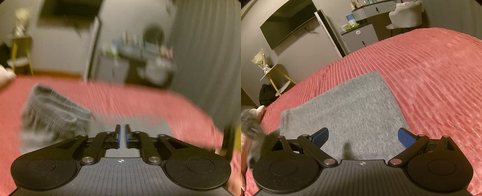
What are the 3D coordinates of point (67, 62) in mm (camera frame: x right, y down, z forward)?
(-886, -599, 1612)

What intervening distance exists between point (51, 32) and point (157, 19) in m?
1.781

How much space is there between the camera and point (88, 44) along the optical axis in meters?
1.572

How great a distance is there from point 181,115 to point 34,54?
6.751 ft

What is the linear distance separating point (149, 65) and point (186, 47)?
0.731 metres

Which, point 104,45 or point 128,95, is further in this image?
point 104,45

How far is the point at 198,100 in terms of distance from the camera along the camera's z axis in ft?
4.111

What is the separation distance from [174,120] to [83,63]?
165.5 centimetres

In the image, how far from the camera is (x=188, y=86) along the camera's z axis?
1403 mm

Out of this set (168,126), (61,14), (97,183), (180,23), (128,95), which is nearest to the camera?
(97,183)

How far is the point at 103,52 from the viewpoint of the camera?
4.845 ft

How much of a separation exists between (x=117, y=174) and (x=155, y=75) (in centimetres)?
154.7

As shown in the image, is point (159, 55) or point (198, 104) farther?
point (159, 55)

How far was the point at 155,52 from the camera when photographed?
1.529 metres

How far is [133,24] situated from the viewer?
4.933 ft

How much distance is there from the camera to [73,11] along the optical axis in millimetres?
1137

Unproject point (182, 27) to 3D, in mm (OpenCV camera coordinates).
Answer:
(1049, -1258, 1441)

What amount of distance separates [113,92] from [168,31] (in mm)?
1963

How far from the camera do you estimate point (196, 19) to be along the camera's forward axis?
3.710ft

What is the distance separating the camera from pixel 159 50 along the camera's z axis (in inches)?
61.31

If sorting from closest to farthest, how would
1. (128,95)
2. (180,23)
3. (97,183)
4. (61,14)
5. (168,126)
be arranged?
(97,183) → (168,126) → (128,95) → (61,14) → (180,23)

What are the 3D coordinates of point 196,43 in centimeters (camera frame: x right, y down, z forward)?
(110.2, -83.3, 124.1)

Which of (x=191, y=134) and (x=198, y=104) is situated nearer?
(x=191, y=134)
